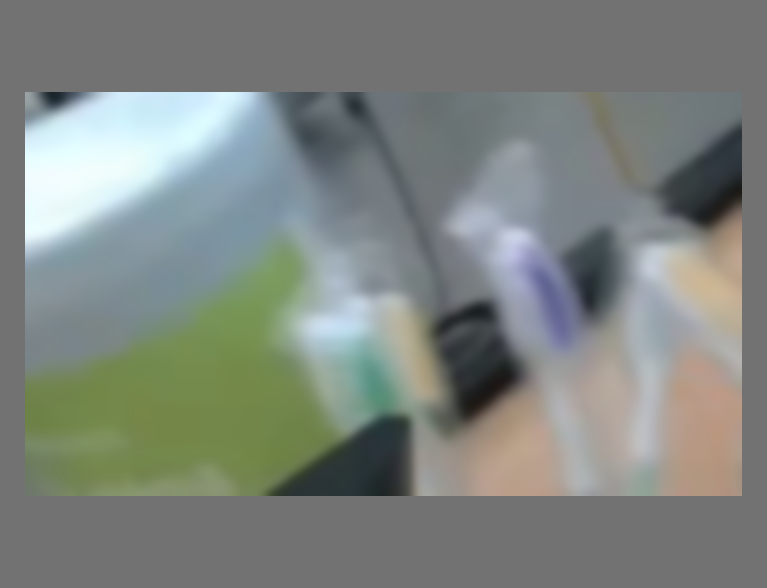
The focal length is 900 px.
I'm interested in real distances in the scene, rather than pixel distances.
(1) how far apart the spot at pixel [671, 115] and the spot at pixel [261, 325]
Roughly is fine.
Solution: 236 cm.
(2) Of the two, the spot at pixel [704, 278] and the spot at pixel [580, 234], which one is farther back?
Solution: The spot at pixel [580, 234].
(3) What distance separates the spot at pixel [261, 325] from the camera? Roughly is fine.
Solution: 22 cm.
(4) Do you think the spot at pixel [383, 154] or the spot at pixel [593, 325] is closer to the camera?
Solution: The spot at pixel [593, 325].
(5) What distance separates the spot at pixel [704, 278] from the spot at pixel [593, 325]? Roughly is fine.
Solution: 24 cm.
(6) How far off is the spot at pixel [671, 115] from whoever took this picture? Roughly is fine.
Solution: 238 cm.
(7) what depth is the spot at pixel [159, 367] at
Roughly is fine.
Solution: 22 cm.
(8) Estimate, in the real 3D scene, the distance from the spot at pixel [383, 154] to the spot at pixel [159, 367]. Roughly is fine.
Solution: 270 cm.
